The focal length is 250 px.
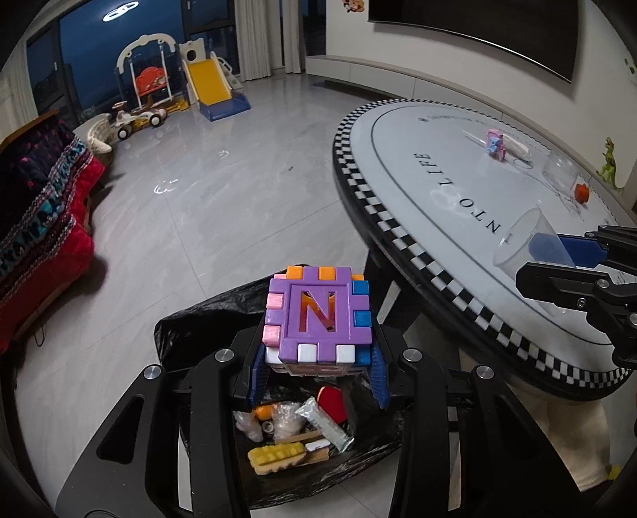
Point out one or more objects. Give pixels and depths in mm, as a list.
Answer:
- desk (458,223): 223 mm
- pink toy (495,144): 319 mm
- block cube (319,319): 86 mm
- open black trash bag (207,319): 367 mm

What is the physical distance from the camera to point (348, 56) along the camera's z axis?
184.9cm

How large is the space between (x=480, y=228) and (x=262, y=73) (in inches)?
146.23

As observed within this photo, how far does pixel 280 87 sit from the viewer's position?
2.265m

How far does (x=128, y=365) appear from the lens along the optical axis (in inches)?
19.04

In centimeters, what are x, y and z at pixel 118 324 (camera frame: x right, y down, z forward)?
(-63.6, 22.3, 55.7)

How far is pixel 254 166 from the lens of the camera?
108.3cm

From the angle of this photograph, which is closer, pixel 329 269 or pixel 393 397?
pixel 393 397

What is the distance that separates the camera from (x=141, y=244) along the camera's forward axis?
77.2cm

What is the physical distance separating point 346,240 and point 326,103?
5.112 ft

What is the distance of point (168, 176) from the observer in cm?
108.5

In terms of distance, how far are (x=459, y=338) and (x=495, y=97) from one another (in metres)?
1.832

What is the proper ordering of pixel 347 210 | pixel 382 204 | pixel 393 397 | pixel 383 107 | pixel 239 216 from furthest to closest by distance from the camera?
pixel 239 216, pixel 383 107, pixel 347 210, pixel 382 204, pixel 393 397

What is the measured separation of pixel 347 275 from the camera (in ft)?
0.315

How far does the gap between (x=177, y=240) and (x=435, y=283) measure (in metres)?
0.860

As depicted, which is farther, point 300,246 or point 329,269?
point 300,246

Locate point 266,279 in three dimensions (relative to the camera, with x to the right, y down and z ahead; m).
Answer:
(-0.094, 0.044, 0.423)

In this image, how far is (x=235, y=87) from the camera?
2333mm
